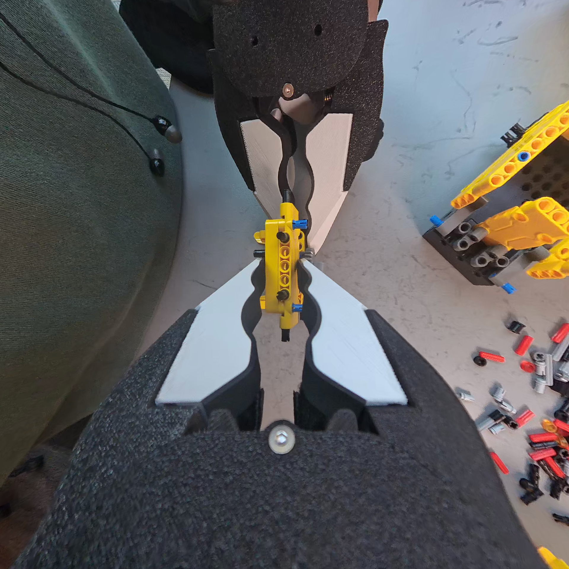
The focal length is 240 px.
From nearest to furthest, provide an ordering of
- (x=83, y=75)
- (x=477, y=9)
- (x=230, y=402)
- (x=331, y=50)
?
(x=230, y=402)
(x=331, y=50)
(x=83, y=75)
(x=477, y=9)

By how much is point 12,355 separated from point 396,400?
21.0 centimetres

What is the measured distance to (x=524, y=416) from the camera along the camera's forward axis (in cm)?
18.4

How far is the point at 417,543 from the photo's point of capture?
0.127 ft

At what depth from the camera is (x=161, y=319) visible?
0.254 metres

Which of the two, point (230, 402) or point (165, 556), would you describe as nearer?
point (165, 556)

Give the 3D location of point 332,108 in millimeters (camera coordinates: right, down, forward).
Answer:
(25, -92, 125)

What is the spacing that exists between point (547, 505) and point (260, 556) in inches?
11.24

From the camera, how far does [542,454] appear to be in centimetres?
18.1

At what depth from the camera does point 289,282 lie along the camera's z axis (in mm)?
139

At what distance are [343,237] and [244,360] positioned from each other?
167mm

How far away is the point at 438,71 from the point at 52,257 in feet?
1.026

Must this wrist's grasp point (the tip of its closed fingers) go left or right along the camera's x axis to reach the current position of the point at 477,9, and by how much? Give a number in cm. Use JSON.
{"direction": "right", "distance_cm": 15.1}

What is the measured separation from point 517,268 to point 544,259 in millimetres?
13

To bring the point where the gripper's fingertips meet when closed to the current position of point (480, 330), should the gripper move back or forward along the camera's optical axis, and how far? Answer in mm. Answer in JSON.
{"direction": "forward", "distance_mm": 40}

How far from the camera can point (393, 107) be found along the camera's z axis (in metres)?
0.201

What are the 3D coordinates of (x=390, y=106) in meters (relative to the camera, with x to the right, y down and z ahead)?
(0.089, -0.151, 0.202)

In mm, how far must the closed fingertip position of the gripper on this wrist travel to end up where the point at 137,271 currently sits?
145

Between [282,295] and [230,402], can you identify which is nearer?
[230,402]

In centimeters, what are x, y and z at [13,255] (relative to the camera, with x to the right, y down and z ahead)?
(-14.8, -1.6, 13.0)

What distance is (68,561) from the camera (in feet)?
0.121

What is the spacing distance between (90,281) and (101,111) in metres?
0.120

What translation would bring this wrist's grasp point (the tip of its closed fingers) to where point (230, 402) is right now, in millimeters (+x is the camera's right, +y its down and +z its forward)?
(-15, 48, -85)

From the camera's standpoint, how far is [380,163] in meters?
0.205

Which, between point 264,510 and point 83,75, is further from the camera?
point 83,75

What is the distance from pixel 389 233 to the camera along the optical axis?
205 millimetres

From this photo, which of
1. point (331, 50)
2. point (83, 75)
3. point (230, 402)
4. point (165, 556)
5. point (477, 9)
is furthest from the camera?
point (477, 9)
